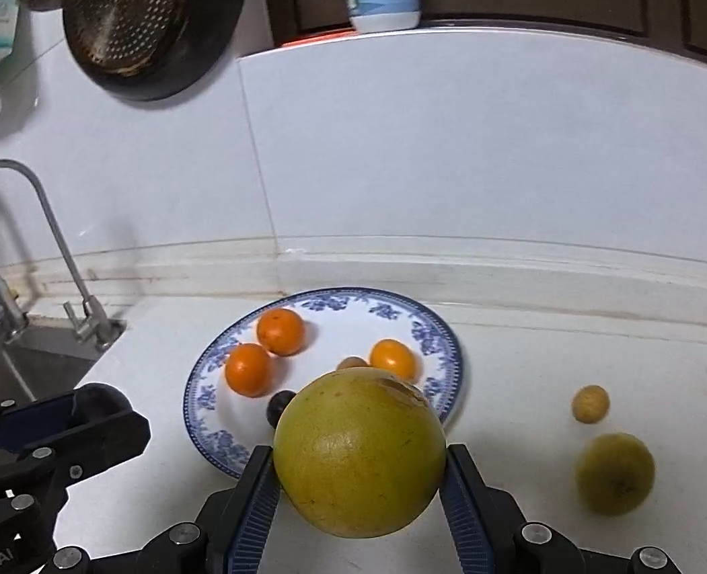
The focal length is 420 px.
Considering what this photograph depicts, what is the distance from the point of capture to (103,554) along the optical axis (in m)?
0.191

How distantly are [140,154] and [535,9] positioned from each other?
0.417 meters

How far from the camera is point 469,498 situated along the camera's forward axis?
0.274 feet

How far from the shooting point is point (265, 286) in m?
0.429

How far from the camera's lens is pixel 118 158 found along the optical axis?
40.4cm

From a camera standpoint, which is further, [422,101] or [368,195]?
[368,195]

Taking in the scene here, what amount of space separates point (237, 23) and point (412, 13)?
143mm

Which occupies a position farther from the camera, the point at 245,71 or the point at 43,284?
the point at 43,284

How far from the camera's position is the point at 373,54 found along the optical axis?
0.293 metres

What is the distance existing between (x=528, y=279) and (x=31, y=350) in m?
0.631

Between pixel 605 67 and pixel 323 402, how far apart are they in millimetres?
317

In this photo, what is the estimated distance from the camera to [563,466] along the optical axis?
0.215 meters

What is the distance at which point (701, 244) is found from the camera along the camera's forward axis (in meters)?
0.281

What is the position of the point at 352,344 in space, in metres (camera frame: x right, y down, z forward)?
(-0.001, 0.048, 0.342)

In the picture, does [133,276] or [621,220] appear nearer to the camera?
[621,220]

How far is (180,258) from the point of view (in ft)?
1.492

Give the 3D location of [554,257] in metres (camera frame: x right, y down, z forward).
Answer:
(0.178, -0.031, 0.338)

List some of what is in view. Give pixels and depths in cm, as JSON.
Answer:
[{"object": "yellow pomelo", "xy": [358, 452], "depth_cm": 9.1}]
